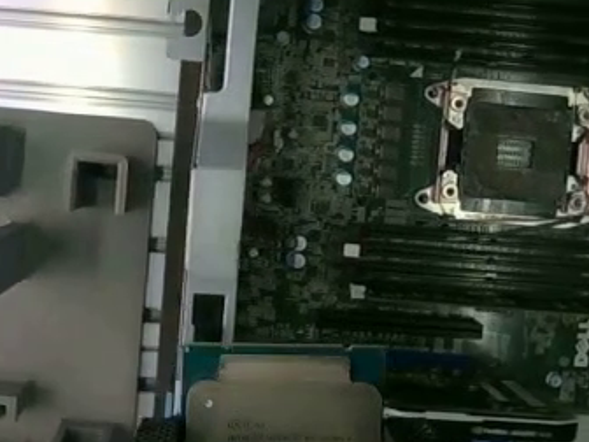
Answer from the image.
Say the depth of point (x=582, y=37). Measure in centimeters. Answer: Around 37.9 cm
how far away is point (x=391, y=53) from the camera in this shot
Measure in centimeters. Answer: Around 37.1 cm
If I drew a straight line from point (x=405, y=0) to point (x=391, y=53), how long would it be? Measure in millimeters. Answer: Around 29 mm
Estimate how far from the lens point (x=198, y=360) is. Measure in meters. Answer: Around 0.147 m
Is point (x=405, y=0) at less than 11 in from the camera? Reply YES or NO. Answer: NO
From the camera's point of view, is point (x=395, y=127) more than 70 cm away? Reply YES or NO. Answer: NO
